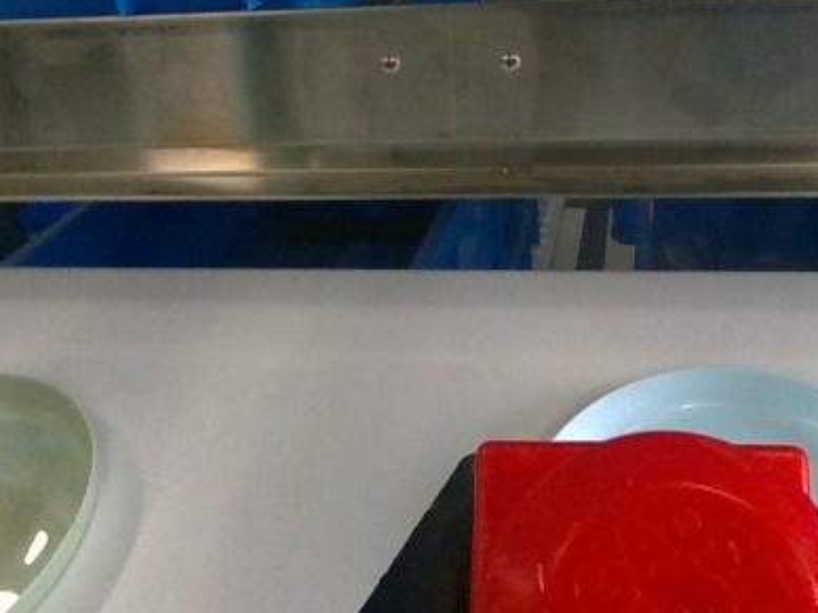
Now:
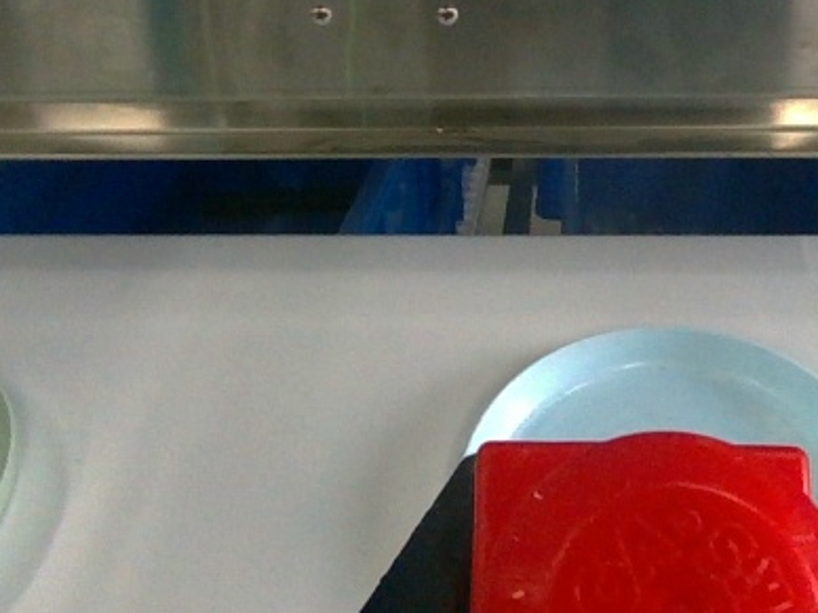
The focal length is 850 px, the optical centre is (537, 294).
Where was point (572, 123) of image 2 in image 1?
[634, 163]
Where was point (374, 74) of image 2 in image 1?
[441, 119]
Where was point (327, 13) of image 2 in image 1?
[396, 62]
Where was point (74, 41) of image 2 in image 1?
[164, 91]
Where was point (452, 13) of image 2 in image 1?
[515, 60]
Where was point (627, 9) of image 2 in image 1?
[687, 53]
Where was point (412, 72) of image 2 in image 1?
[477, 117]
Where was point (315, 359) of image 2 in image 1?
[383, 392]
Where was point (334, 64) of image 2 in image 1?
[402, 110]
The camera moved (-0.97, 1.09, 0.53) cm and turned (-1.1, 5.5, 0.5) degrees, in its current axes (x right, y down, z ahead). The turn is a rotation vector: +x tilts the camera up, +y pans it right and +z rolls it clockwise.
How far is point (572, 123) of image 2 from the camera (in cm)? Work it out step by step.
Match in image 1: (634, 163)
Lens distortion: small
With the camera's turn undone = (634, 163) rotated by (1.1, -5.5, -0.5) degrees = (551, 147)
Shift in y = 147 - 123 = 24 px
Pixels from centre = 147 - 294 = -147 px
Depth = (focal length * move down - pixels from centre * move ahead) / shift = (850 * 1.09 - (-147) * 0.53) / 24 = (926.5 - (-77.91)) / 24 = 1004.41 / 24 = 41.9 cm
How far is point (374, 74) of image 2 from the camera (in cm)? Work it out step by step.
Match in image 1: (441, 119)
Lens distortion: small
With the camera's turn undone = (441, 119) rotated by (1.1, -5.5, -0.5) degrees = (355, 100)
Shift in y = 100 - 74 = 26 px
Pixels from centre = 100 - 294 = -194 px
Depth = (focal length * move down - pixels from centre * move ahead) / shift = (850 * 1.09 - (-194) * 0.53) / 26 = (926.5 - (-102.82)) / 26 = 1029.32 / 26 = 39.6 cm
